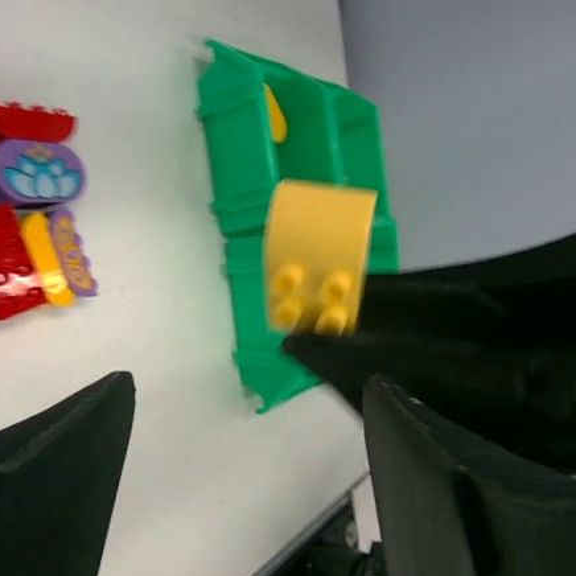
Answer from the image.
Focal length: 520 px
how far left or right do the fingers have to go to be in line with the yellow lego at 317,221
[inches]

0.9 inches right

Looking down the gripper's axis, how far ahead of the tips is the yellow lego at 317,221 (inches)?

Approximately 1.7 inches

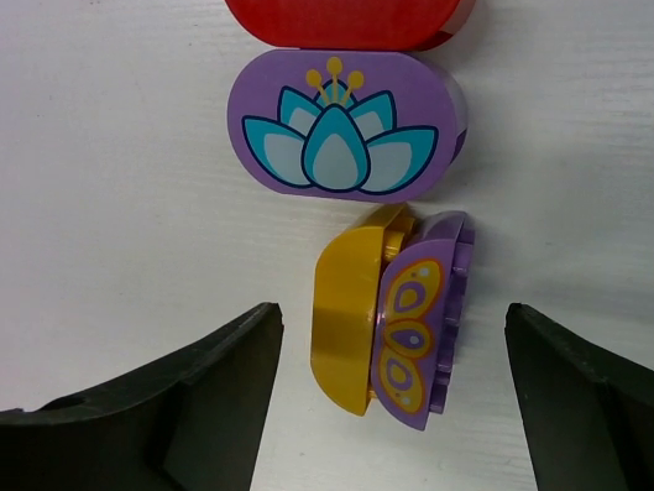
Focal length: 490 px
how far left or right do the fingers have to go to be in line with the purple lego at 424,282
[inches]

0.4 inches right

